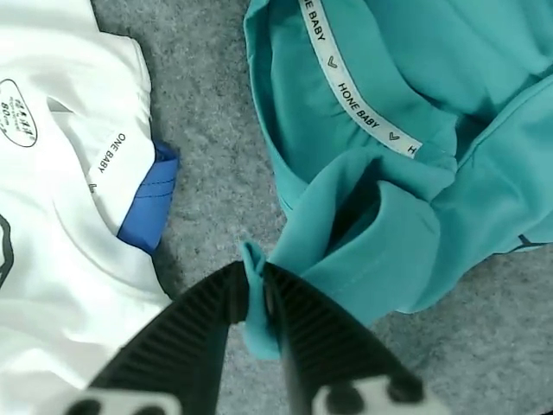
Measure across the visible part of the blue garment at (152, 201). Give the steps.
Actual size ≈ 5.3 cm
Opposite edges: (135, 245), (173, 150)
Size in the image = √((173 − 135)² + (245 − 150)²) = 102 px
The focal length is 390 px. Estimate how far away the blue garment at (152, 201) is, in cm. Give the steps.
Distance from the camera = focal length × actual size ÷ size in the image = 390 × 5.3 ÷ 102 = 20.3 cm
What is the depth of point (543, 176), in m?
0.16
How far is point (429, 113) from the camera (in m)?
0.17
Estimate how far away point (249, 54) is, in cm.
17.8
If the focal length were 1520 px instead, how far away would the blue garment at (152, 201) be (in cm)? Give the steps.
Distance from the camera = focal length × actual size ÷ size in the image = 1520 × 5.3 ÷ 102 = 79.0 cm
